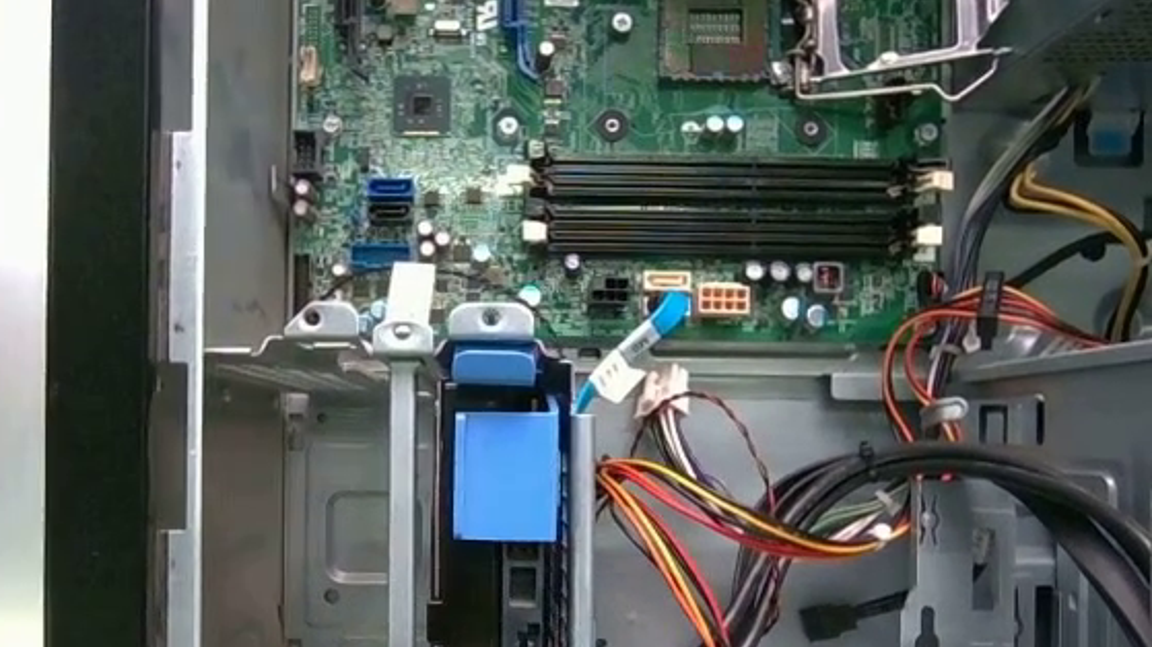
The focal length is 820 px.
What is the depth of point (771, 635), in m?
0.32
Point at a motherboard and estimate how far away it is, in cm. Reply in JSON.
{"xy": [555, 116], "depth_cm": 30.5}
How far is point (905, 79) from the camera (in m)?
0.30
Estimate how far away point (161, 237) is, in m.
0.15
